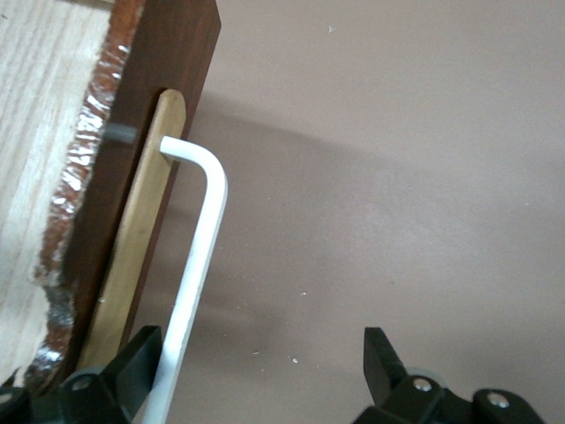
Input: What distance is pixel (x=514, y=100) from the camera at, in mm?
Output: 306mm.
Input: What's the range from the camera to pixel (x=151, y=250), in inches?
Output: The depth is 6.5in.
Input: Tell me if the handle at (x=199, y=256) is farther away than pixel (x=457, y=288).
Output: no
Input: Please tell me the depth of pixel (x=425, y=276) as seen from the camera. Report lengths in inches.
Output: The camera is 11.5in from pixel (x=425, y=276).
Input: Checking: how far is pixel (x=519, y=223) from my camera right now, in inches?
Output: Roughly 11.7in.
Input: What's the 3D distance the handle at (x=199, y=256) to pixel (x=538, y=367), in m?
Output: Around 0.309m, point to point.
